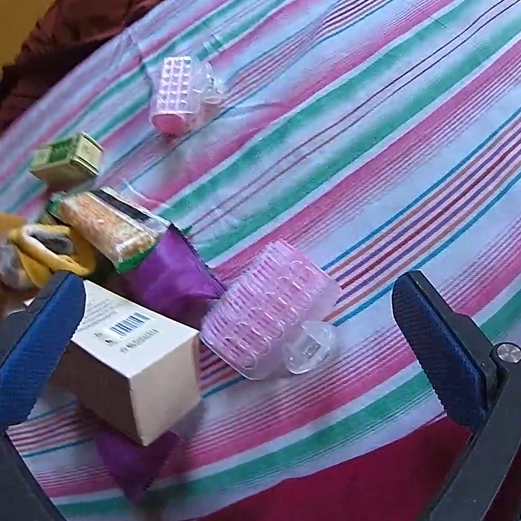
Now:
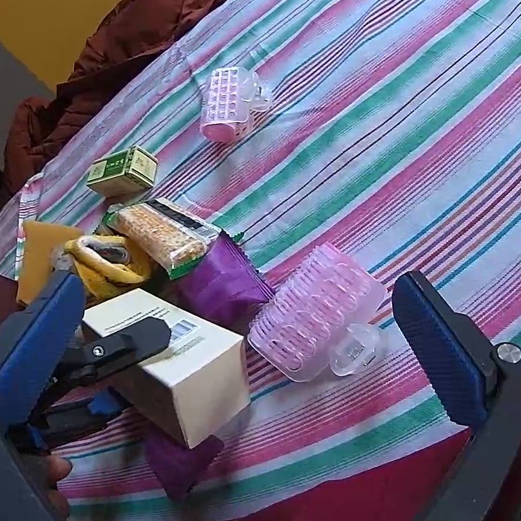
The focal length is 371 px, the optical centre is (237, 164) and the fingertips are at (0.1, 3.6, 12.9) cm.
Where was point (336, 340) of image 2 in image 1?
[290, 337]
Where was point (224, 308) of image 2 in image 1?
[173, 304]
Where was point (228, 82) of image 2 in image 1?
[180, 71]
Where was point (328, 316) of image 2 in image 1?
[283, 314]
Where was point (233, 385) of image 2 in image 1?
[186, 381]
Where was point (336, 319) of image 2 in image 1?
[290, 316]
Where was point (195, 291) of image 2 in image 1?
[143, 285]
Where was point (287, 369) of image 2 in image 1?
[241, 367]
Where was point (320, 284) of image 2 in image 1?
[274, 282]
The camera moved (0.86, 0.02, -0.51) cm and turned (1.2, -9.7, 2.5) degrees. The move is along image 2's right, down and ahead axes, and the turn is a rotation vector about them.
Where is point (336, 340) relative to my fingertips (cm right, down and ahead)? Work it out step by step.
Match in image 1: (290, 337)
Lens distortion: too large to triangulate
Estimated depth ≈ 15.7 cm
Right of the camera ≈ 4.7 cm
Down from the camera ≈ 8.3 cm
From the fingertips = (right, down, depth) - fingertips = (4.7, 8.3, 15.7) - (0.1, 3.6, 12.9) = (4.6, 4.7, 2.8) cm
Would closing now pinch that exact spot? no
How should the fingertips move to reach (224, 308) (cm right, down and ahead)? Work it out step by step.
Match in image 1: (173, 304)
Lens distortion: too large to triangulate
Estimated depth ≈ 20.0 cm
Right of the camera ≈ -0.8 cm
Down from the camera ≈ 8.2 cm
From the fingertips = (right, down, depth) - fingertips = (-0.8, 8.2, 20.0) - (0.1, 3.6, 12.9) = (-0.9, 4.6, 7.1) cm
Would closing now pinch that exact spot? no
